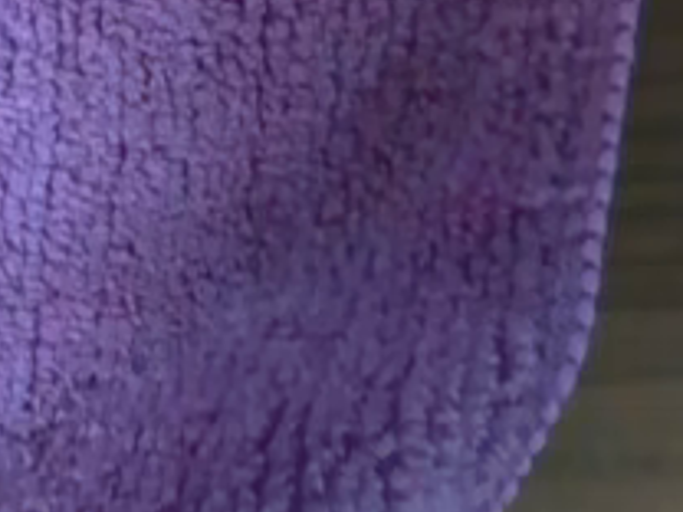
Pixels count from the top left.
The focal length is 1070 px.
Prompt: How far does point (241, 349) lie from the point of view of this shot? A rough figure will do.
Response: approx. 0.12 m

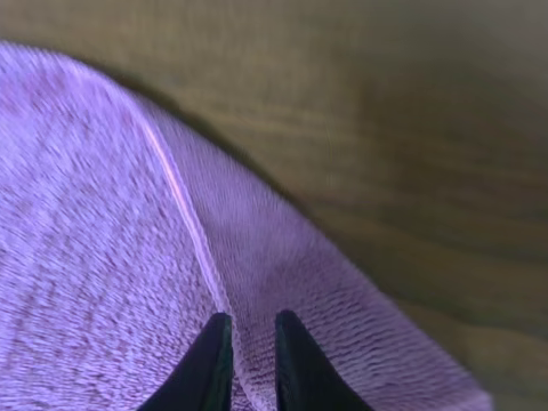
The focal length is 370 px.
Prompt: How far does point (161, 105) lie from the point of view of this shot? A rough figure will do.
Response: approx. 0.15 m

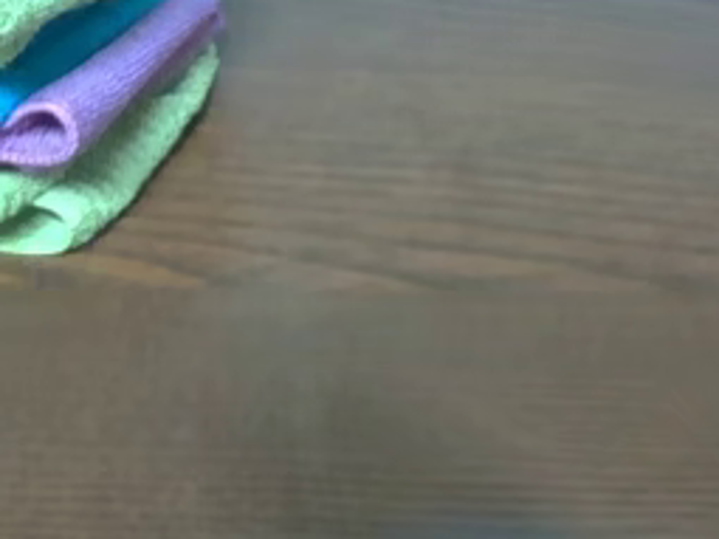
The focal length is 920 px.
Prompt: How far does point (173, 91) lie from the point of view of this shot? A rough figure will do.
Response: approx. 0.37 m

